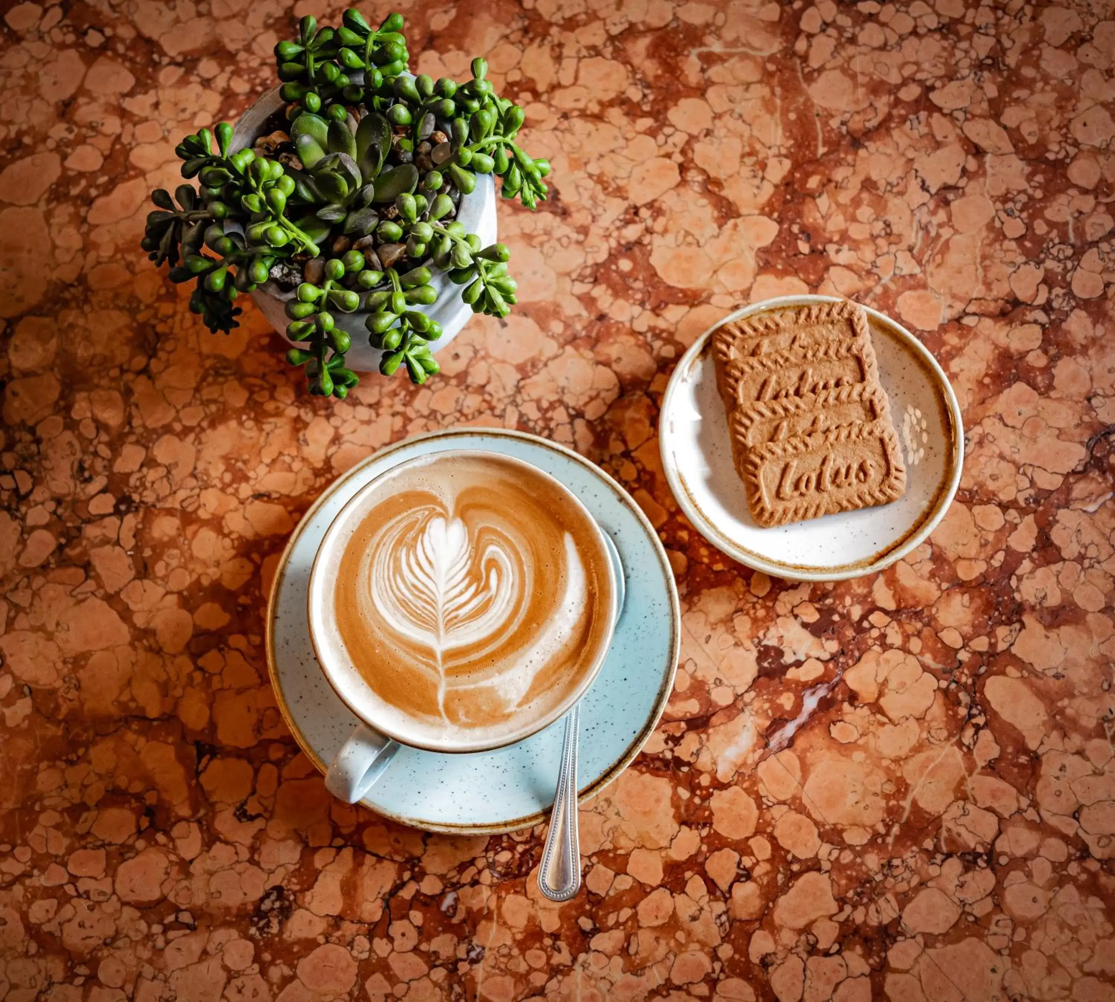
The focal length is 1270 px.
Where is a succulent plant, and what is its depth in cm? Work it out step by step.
Position in the image: (349, 200)
Edge pixels: (192, 297), (516, 106)
Span in pixels = sqrt((516 - 192)^2 + (297 - 106)^2) = 376 px
Real span ≈ 12.9 cm
Depth = focal length * real span / span in pixels = 1270 * 12.9 / 376 = 43.6 cm
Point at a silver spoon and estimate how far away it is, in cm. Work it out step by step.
Position in the image: (565, 794)
Edge pixels: (552, 897), (609, 536)
Span in pixels = sqrt((609 - 552)^2 + (897 - 536)^2) = 365 px
Real span ≈ 13.9 cm
Depth = focal length * real span / span in pixels = 1270 * 13.9 / 365 = 48.4 cm
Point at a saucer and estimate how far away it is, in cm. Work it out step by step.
Position in the image: (534, 756)
Edge pixels: (280, 709), (678, 619)
Span in pixels = sqrt((678 - 280)^2 + (709 - 619)^2) = 408 px
Real span ≈ 15.7 cm
Depth = focal length * real span / span in pixels = 1270 * 15.7 / 408 = 48.9 cm
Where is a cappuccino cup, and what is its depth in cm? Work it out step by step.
Position in the image: (458, 610)
Edge pixels: (328, 787), (559, 483)
Span in pixels = sqrt((559 - 328)^2 + (787 - 483)^2) = 382 px
Real span ≈ 13.6 cm
Depth = focal length * real span / span in pixels = 1270 * 13.6 / 382 = 45.2 cm
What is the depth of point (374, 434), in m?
0.54
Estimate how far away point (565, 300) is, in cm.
55.7
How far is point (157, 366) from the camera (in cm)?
54.8
